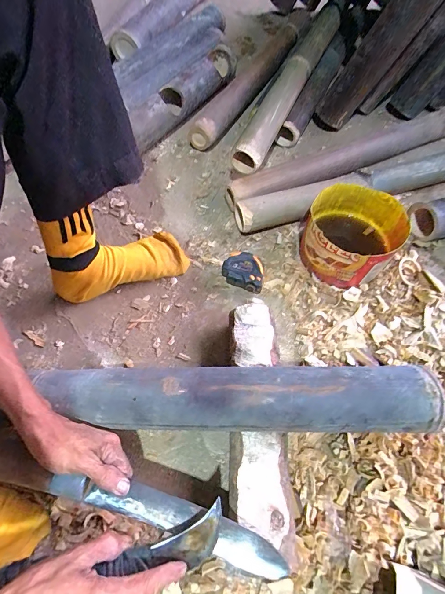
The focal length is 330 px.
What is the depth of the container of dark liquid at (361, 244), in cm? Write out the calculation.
Opposite edges: (300, 236), (408, 235)
Actual size ~ 18.1 cm
Size in pixels = sqrt((408 - 300)**2 + (236 - 235)**2) = 108 px
Depth = focal length * actual size / size in pixels = 330 * 18.1 / 108 = 55.3 cm
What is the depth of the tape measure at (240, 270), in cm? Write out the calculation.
Opposite edges: (221, 272), (263, 272)
Actual size ~ 7.2 cm
Size in pixels = 263 - 221 = 42 px
Depth = focal length * actual size / size in pixels = 330 * 7.2 / 42 = 56.6 cm
